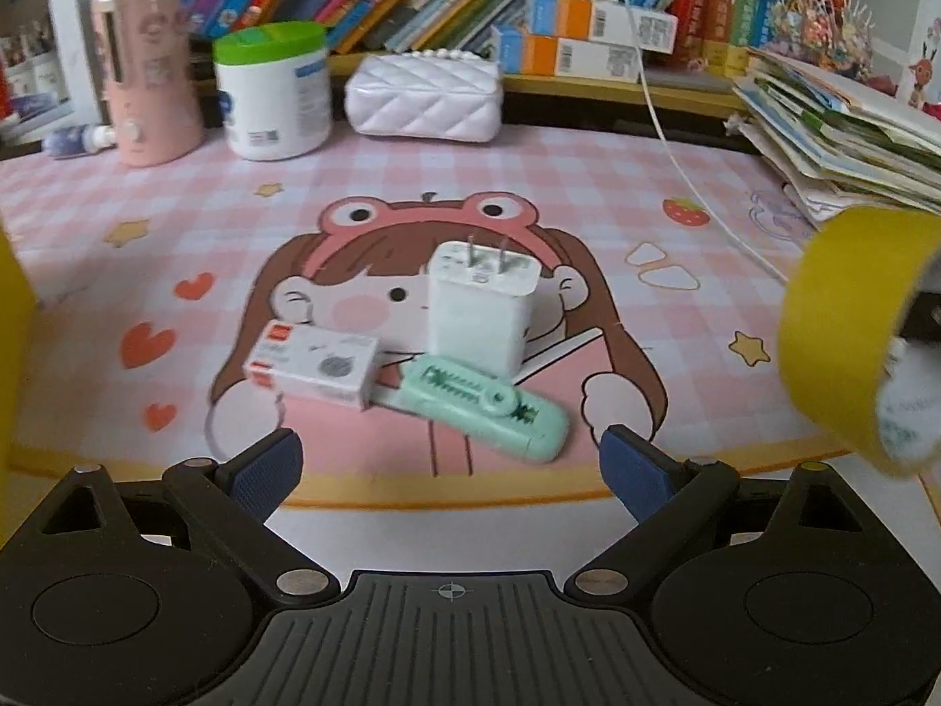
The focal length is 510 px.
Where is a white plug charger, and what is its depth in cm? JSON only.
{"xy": [480, 311], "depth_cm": 20.4}
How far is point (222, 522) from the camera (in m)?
0.07
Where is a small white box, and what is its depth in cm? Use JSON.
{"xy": [313, 363], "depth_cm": 20.8}
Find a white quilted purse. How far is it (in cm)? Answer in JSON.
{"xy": [425, 93], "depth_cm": 36.5}
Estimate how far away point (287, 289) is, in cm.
26.5
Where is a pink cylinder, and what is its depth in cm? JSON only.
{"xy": [145, 78], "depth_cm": 33.0}
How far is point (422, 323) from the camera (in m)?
0.25
